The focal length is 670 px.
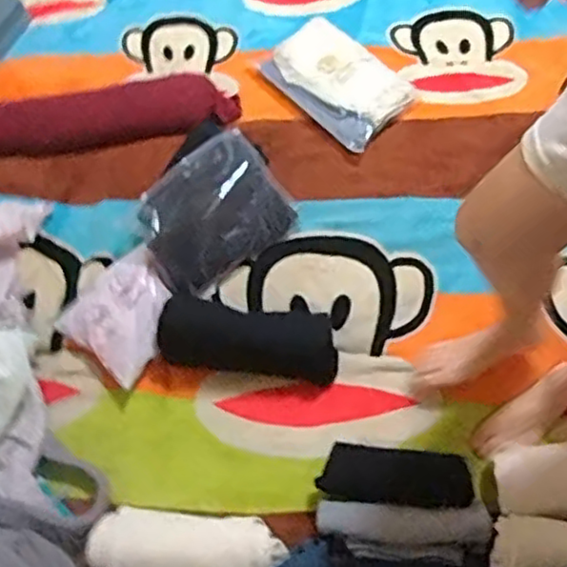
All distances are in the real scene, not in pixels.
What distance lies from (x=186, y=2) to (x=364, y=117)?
20.38 inches

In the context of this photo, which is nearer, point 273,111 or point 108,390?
point 108,390

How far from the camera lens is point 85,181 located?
51.51 inches

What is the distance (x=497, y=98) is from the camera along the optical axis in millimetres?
1388

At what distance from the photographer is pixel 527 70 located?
1.410 meters

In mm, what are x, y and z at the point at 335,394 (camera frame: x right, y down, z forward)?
(89, 189, 1152)

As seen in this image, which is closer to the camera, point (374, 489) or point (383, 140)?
point (374, 489)

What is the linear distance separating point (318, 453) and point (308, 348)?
18.5 centimetres

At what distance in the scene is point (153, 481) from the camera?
1081 millimetres

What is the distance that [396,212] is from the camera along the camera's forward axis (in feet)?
4.187

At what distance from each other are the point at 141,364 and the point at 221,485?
0.243m

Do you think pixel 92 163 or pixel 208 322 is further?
pixel 92 163

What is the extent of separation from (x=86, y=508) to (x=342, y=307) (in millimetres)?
547

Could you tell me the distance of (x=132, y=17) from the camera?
149.8cm

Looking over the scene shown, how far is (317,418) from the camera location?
113.5cm

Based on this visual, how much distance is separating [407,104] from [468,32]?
0.261 meters

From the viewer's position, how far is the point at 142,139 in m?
1.344

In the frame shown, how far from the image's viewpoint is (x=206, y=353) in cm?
119.0

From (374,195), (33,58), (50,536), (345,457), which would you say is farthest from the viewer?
(33,58)

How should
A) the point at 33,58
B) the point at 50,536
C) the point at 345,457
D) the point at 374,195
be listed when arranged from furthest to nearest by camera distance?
the point at 33,58
the point at 374,195
the point at 345,457
the point at 50,536

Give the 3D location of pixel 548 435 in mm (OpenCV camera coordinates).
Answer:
(436, 252, 1130)

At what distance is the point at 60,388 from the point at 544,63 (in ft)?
3.769

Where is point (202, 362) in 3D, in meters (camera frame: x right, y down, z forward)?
(-0.144, 0.141, 1.184)
